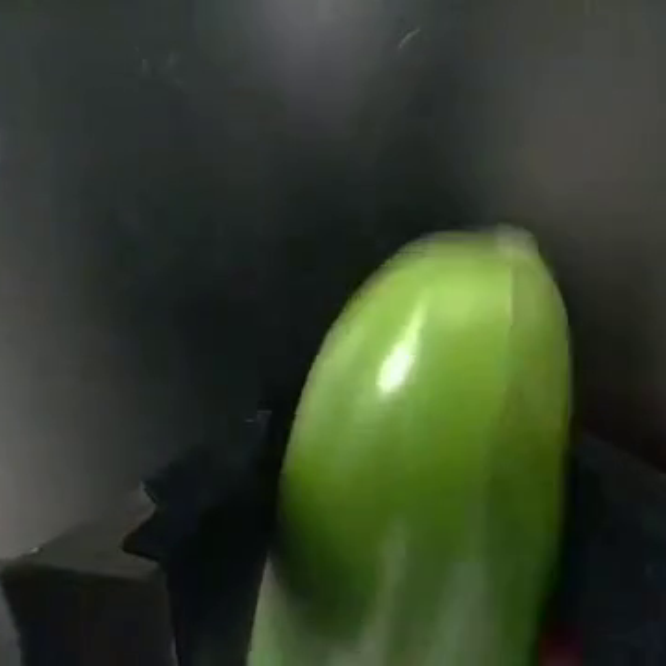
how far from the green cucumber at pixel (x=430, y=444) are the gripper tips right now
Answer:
The green cucumber at pixel (x=430, y=444) is 3 centimetres away.
